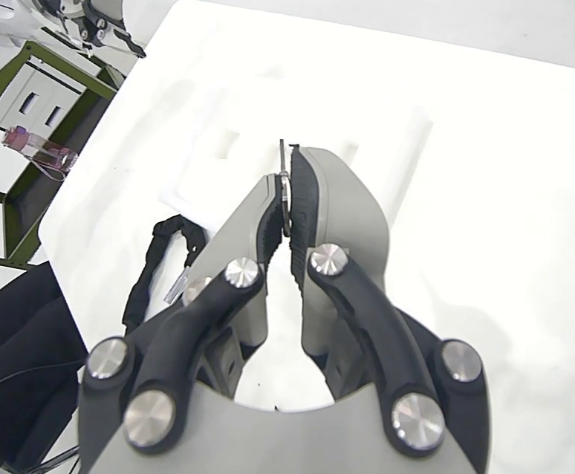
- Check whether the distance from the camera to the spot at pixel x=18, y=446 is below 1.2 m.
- yes
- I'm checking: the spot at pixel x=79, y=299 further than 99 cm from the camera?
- no
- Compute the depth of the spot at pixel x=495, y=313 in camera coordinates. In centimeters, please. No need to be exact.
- 28 cm
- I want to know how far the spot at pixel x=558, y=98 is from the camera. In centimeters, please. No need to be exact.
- 27 cm
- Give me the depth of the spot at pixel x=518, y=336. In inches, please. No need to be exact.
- 11 in
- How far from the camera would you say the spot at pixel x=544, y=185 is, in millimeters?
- 274 mm
